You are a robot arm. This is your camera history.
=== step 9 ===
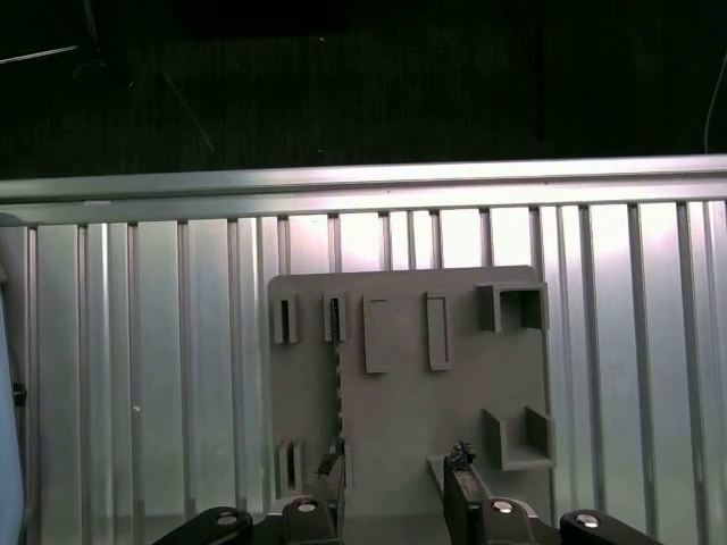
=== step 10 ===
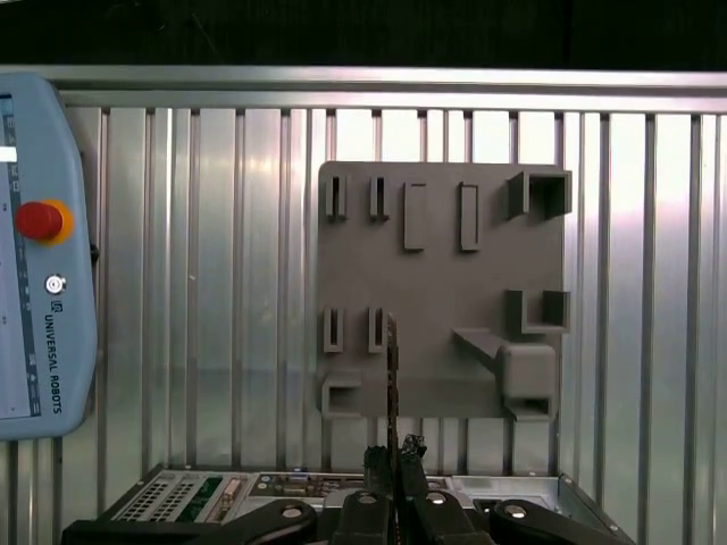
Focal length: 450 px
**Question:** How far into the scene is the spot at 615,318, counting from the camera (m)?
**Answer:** 0.389

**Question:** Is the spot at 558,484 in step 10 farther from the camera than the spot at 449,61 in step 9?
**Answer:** nope

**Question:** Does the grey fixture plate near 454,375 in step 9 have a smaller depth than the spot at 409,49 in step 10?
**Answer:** yep

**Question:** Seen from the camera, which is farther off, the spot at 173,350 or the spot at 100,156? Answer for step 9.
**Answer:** spot at 100,156

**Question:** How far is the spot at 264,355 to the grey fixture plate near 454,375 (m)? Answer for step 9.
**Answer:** 0.148

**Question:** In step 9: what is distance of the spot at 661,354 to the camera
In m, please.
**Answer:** 0.351

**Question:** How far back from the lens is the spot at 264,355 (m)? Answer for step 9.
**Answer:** 0.349

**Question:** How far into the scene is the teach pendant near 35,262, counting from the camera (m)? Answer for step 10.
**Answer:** 0.356

